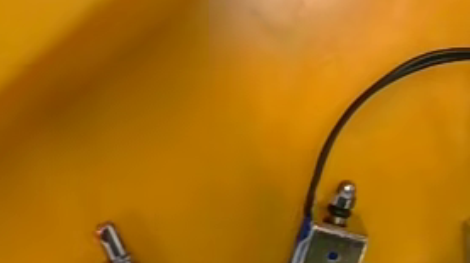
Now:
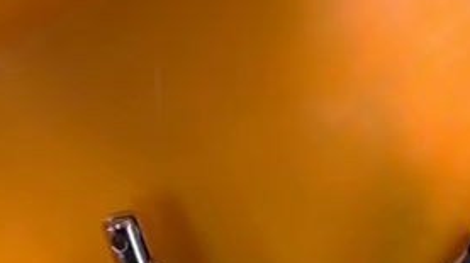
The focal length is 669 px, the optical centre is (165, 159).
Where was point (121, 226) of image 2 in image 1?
[105, 228]
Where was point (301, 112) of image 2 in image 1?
[199, 148]
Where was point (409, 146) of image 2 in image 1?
[264, 159]
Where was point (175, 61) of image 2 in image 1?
[124, 129]
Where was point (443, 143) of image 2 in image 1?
[283, 154]
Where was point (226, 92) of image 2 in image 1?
[156, 142]
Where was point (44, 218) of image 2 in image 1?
[60, 235]
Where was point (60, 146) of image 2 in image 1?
[64, 189]
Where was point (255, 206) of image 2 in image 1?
[184, 208]
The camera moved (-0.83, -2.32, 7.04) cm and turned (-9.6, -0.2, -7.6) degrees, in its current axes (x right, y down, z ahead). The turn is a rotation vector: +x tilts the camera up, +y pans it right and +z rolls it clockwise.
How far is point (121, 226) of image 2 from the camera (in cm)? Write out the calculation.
In image 1: (105, 228)
Lens distortion: small
With the camera's turn undone = (105, 228) rotated by (9.6, 0.2, 7.6) degrees = (106, 108)
Parallax in y = 108 - 226 = -118 px
Pixels from centre = 108 - 159 = -51 px
Depth = (focal length · move down - pixels from centre · move ahead) / parallax = (669 · (-2.32) - (-51) · 7.04) / (-118) = (-1552.08 - (-359.04)) / (-118) = -1193.04 / (-118) = 10.1 cm
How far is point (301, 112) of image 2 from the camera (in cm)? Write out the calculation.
In image 1: (199, 148)
Lens distortion: small
With the camera's turn undone = (199, 148) rotated by (9.6, 0.2, 7.6) degrees = (211, 40)
Parallax in x = 211 - 301 = -90 px
Pixels from centre = 211 - 165 = 46 px
Depth = (focal length · move right - pixels from centre · move ahead) / parallax = (669 · (-0.83) - 46 · 7.04) / (-90) = (-555.27 - 323.84) / (-90) = -879.11 / (-90) = 9.8 cm
